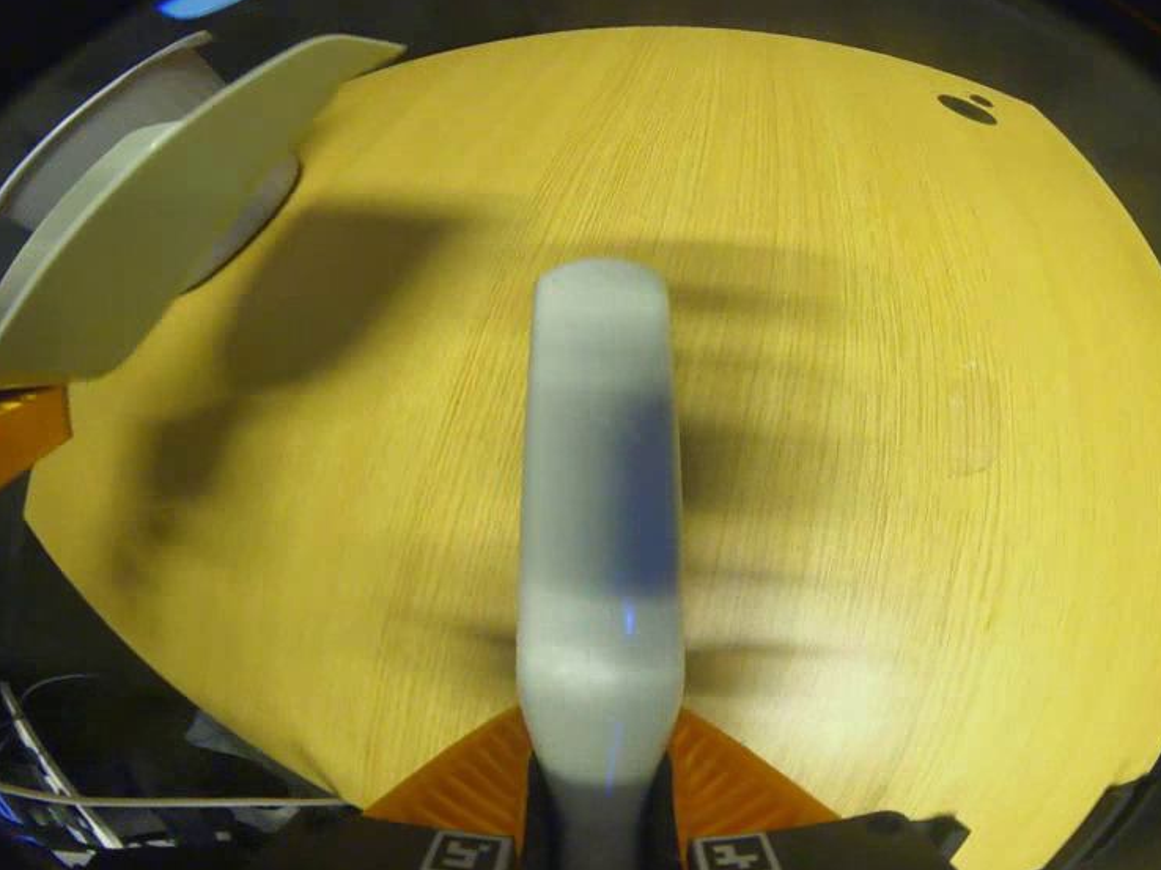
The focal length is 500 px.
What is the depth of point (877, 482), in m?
0.173
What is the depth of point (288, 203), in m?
0.277
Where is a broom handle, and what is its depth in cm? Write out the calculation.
Position in the image: (598, 546)
Edges: (518, 654), (683, 654)
Size in pixels = 683 - 518 = 165 px
Real size ≈ 3.5 cm
Depth = focal length · real size / size in pixels = 500 · 3.5 / 165 = 10.6 cm
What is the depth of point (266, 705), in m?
0.205
